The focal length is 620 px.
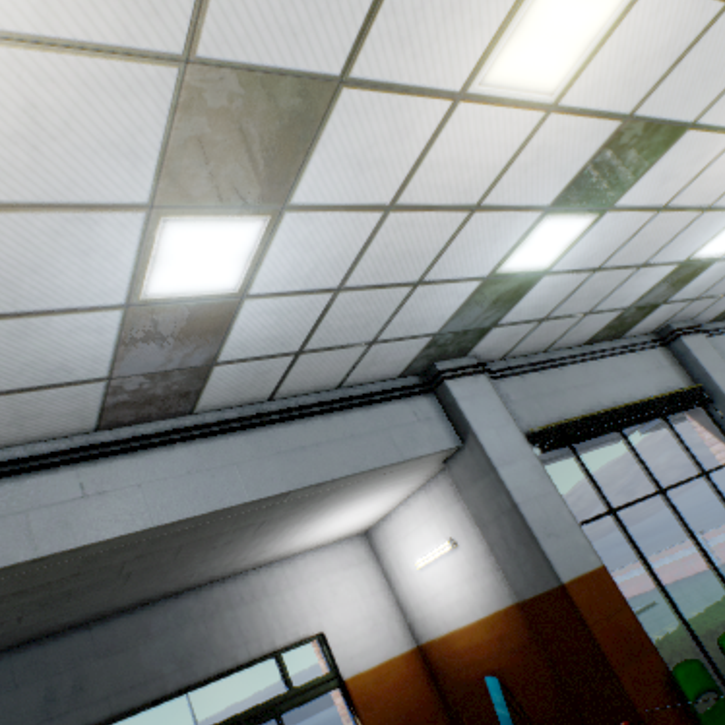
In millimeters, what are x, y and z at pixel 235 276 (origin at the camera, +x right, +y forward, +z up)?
(-928, 4417, 609)

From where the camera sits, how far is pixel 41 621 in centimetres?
607

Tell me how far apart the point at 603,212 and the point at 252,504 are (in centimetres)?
431

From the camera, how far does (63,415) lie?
16.0ft

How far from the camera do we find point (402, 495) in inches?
328

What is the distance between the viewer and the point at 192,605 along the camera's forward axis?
7.71 metres

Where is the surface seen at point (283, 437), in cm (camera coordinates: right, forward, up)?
(-82, 626, -78)

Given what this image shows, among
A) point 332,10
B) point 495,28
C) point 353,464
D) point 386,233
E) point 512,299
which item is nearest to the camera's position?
point 332,10

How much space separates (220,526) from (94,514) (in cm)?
136

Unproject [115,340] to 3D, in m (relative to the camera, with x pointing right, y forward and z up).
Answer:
(-1.82, 4.38, 0.16)

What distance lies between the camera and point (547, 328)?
8.33m

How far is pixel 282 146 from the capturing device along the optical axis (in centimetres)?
362

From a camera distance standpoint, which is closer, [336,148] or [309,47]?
[309,47]

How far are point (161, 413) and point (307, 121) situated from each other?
3165 mm

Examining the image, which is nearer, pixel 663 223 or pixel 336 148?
pixel 336 148

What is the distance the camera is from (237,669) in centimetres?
758

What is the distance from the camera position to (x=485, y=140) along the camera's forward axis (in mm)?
4474

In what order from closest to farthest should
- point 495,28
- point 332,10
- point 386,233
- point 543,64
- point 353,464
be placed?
point 332,10 < point 495,28 < point 543,64 < point 386,233 < point 353,464

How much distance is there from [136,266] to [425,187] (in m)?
2.11

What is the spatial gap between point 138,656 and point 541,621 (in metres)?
4.68

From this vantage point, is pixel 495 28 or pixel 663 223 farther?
pixel 663 223

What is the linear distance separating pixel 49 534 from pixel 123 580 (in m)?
1.68

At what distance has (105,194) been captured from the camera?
3295 mm
